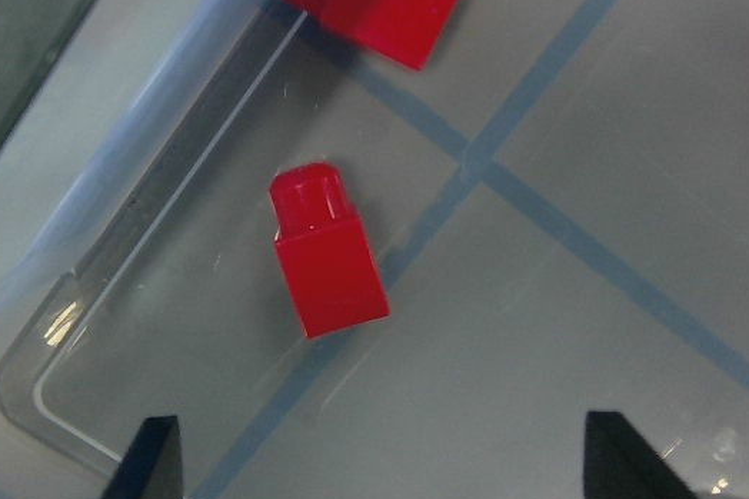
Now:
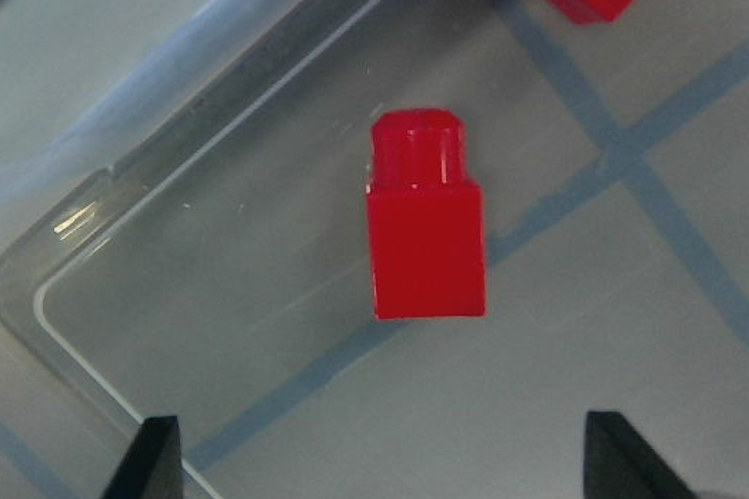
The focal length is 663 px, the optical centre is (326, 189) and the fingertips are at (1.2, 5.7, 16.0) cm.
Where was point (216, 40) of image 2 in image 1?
[130, 153]
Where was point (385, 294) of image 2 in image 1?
[309, 318]
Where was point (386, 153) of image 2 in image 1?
[284, 207]
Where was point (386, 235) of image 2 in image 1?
[297, 271]
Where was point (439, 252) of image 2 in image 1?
[341, 274]
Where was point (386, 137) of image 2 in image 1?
[281, 195]
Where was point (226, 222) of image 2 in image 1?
[177, 291]
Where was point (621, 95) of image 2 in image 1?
[461, 116]
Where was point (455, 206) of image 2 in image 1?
[344, 236]
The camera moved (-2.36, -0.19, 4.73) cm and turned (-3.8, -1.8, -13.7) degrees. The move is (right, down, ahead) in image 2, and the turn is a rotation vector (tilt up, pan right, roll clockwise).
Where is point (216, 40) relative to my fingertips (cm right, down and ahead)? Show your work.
Same point in image 1: (130, 153)
Lens distortion: small
Without the rotation = (130, 153) rotated by (3.8, 1.8, 13.7) degrees = (170, 67)
Disparity in x = 170 - 216 = -46 px
Pixels from centre = 170 - 326 = -156 px
Depth = (focal length * move right - pixels from centre * move ahead) / disparity = (663 * (-2.36) - (-156) * 4.73) / (-46) = (-1564.68 - (-737.88)) / (-46) = -826.8 / (-46) = 18.0 cm
Right of the camera = (x - centre x) * depth / focal length = (216 - 326) * 18.0 / 663 = -3.0 cm
Down from the camera = (y - centre y) * depth / focal length = (40 - 189) * 18.0 / 663 = -4.0 cm
From the fingertips = (right, down, depth) - fingertips = (-3.0, -4.0, 18.0) - (1.2, 5.7, 16.0) = (-4.2, -9.7, 2.0) cm
Would closing now pinch that exact spot? no
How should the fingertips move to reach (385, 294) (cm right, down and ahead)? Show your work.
Same point in image 1: (309, 318)
Lens distortion: small
Without the rotation = (309, 318) rotated by (3.8, 1.8, 13.7) degrees = (305, 268)
Disparity in x = 305 - 385 = -80 px
Pixels from centre = 305 - 326 = -21 px
Depth = (focal length * move right - pixels from centre * move ahead) / disparity = (663 * (-2.36) - (-21) * 4.73) / (-80) = (-1564.68 - (-99.33)) / (-80) = -1465.35 / (-80) = 18.3 cm
Right of the camera = (x - centre x) * depth / focal length = (385 - 326) * 18.3 / 663 = 1.6 cm
Down from the camera = (y - centre y) * depth / focal length = (294 - 189) * 18.3 / 663 = 2.9 cm
From the fingertips = (right, down, depth) - fingertips = (1.6, 2.9, 18.3) - (1.2, 5.7, 16.0) = (0.4, -2.8, 2.3) cm
Would closing now pinch that exact spot? no
